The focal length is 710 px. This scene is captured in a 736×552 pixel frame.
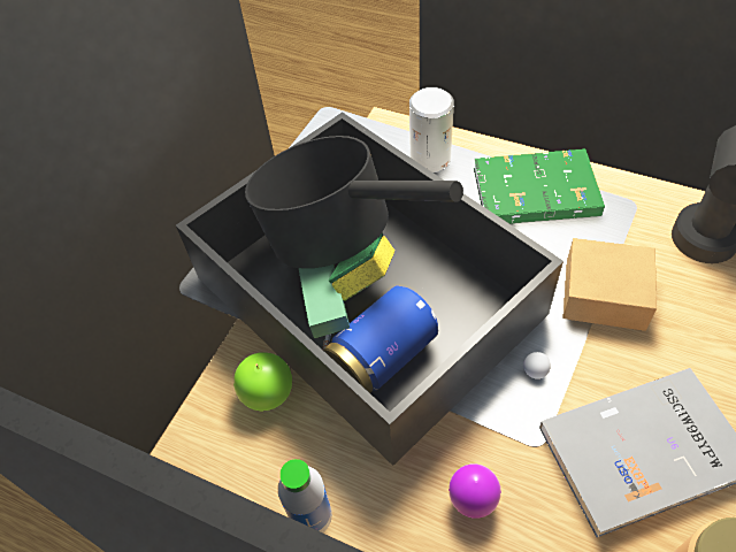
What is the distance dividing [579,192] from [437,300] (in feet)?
0.919

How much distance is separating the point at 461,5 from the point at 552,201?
460 mm

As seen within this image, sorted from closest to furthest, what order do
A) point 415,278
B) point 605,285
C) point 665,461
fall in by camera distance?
point 665,461 < point 605,285 < point 415,278

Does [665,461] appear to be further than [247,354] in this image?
No

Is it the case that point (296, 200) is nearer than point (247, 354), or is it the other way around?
point (247, 354)

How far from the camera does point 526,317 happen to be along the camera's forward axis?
88.6 centimetres

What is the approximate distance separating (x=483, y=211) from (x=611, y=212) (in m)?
0.257

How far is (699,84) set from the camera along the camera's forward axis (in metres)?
1.205

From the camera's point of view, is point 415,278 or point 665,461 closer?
point 665,461

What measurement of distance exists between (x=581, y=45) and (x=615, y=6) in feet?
0.312

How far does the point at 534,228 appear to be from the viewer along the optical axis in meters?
1.045

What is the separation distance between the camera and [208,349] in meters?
1.468

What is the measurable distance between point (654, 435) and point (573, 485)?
0.115 meters

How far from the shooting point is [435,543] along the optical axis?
2.599 feet

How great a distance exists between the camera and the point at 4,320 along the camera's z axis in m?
0.915

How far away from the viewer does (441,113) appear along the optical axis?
3.366ft

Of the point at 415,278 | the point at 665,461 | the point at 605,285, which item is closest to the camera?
the point at 665,461

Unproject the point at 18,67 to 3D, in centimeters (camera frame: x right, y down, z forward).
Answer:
(-40.4, -24.2, 81.7)

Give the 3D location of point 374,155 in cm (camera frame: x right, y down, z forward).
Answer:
(0.9, -17.5, 103.0)

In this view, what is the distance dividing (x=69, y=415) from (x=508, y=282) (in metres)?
0.706

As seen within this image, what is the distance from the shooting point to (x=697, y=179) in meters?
1.358

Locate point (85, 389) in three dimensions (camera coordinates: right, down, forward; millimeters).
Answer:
(-449, 180, 1121)

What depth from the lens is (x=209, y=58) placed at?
115.8 cm
